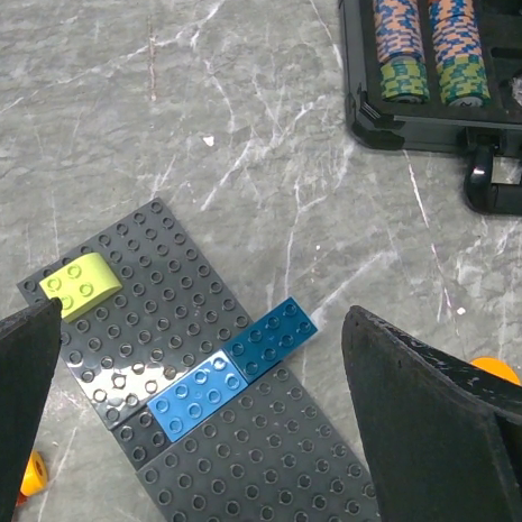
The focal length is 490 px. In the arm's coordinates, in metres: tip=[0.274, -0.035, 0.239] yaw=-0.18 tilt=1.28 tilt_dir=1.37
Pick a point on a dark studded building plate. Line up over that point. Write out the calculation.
Dark studded building plate: at (170, 319)
Spot straight below the gripper: (190, 391)
Gap right in the picture ≈ -0.017 m
Gap up in the picture ≈ 0.053 m
Picture right, in the arm's axes = (cos(yaw), sin(yaw)) = (cos(-0.18), sin(-0.18)) = (0.984, -0.179)
Picture up, in the arm's axes = (-sin(yaw), cos(yaw)) = (0.179, 0.984)
Move = gap right × picture right + gap up × picture up = -0.017 × (0.984, -0.179) + 0.053 × (0.179, 0.984) = (-0.007, 0.055) m
Goal = tip + move = (0.274, -0.035) + (-0.007, 0.055) = (0.267, 0.020) m
Distance to move = √((-0.007)² + 0.055²) = 0.055 m
Lined up to begin with (within 0.02 m)? 0.055 ≥ 0.02, so no
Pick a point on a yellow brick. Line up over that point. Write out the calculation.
Yellow brick: at (83, 283)
Spot straight below the gripper: (190, 391)
Gap right in the picture ≈ -0.078 m
Gap up in the picture ≈ 0.070 m
Picture right, in the arm's axes = (cos(yaw), sin(yaw)) = (cos(-0.18), sin(-0.18)) = (0.984, -0.179)
Picture up, in the arm's axes = (-sin(yaw), cos(yaw)) = (0.179, 0.984)
Move = gap right × picture right + gap up × picture up = -0.078 × (0.984, -0.179) + 0.070 × (0.179, 0.984) = (-0.064, 0.083) m
Goal = tip + move = (0.274, -0.035) + (-0.064, 0.083) = (0.210, 0.048) m
Distance to move = √((-0.064)² + 0.083²) = 0.105 m
Lined up to begin with (within 0.02 m)? 0.105 ≥ 0.02, so no
